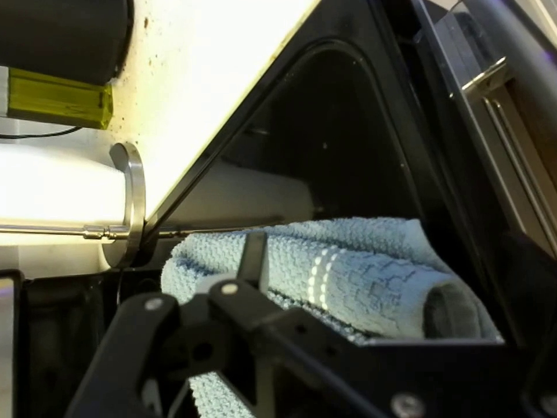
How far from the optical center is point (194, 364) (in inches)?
4.53

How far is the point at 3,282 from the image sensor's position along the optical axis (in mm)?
555

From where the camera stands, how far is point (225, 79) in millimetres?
366

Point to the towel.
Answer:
(368, 285)

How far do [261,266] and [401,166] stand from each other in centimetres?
10.7

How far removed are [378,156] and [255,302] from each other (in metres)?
0.135

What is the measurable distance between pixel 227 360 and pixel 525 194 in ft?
0.630

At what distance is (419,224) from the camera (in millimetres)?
180

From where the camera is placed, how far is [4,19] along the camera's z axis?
0.520m

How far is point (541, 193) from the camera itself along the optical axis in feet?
0.788

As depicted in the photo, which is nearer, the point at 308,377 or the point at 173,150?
the point at 308,377

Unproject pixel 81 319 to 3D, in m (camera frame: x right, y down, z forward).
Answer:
(-0.279, 0.158, 0.626)

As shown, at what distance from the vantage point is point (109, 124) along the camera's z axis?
68.3 cm

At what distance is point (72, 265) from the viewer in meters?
0.690

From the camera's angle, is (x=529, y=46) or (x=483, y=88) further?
(x=483, y=88)

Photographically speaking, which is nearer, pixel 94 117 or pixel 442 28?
pixel 442 28

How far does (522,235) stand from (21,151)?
0.544 meters

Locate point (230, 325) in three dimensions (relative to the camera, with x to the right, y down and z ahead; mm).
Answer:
(-12, 29, 107)
